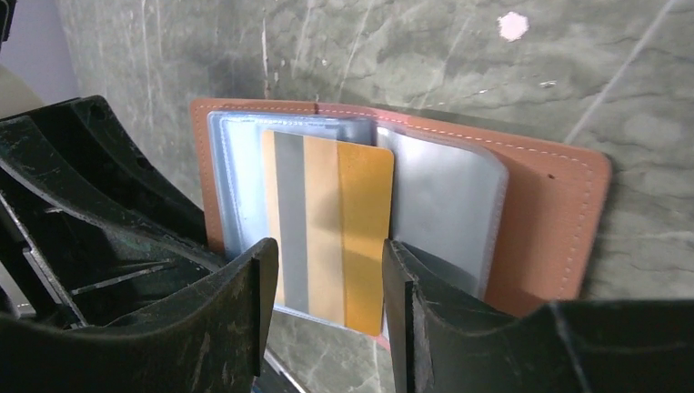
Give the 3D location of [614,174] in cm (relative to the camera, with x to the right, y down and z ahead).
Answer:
(6.2, -0.5, 9.1)

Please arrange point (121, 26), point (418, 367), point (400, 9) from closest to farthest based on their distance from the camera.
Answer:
point (418, 367), point (400, 9), point (121, 26)

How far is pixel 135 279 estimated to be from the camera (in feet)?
0.605

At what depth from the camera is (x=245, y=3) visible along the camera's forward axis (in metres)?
0.184

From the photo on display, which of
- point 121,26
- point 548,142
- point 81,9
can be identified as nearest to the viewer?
point 548,142

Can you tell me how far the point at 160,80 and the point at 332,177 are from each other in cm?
21.9

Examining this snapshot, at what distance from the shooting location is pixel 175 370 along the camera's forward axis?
5.8cm

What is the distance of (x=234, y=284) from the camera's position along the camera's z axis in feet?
0.324

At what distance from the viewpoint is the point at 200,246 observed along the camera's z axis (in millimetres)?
182

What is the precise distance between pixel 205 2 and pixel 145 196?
109 millimetres

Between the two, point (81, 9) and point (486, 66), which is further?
point (81, 9)

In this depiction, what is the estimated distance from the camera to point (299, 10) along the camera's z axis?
0.157m

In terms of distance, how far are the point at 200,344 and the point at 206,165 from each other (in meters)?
0.115

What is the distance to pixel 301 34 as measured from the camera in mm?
161

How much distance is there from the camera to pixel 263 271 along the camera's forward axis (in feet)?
0.391

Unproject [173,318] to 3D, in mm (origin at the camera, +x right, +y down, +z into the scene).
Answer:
(-34, 24, 76)

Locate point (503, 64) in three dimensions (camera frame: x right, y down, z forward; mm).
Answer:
(41, -35, 103)

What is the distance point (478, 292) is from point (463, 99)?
0.193 feet

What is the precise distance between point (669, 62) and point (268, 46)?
0.149 metres

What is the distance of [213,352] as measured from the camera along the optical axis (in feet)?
0.246

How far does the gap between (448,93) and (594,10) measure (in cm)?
4.1

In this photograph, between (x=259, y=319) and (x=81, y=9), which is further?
(x=81, y=9)
